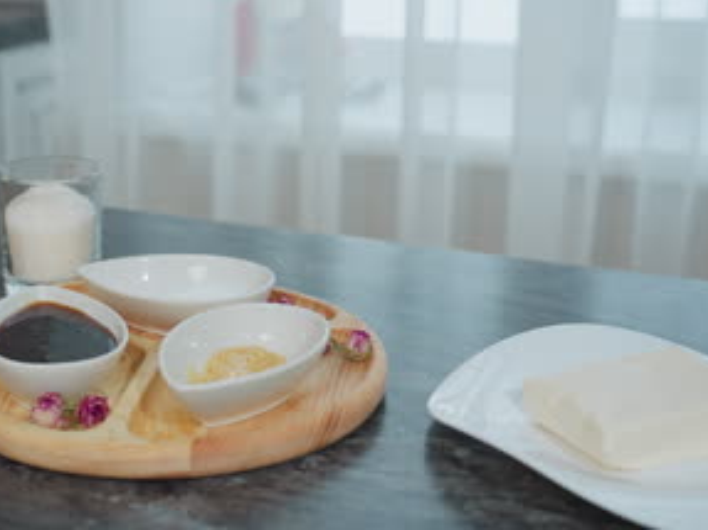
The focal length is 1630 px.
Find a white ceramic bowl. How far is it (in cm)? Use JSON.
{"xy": [173, 287], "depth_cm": 124.7}
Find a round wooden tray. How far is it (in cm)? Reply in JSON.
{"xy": [156, 412], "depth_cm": 107.8}
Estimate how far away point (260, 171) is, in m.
2.15
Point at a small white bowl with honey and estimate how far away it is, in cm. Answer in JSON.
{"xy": [240, 358], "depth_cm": 109.5}
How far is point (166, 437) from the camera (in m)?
1.04
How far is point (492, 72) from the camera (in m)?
1.96
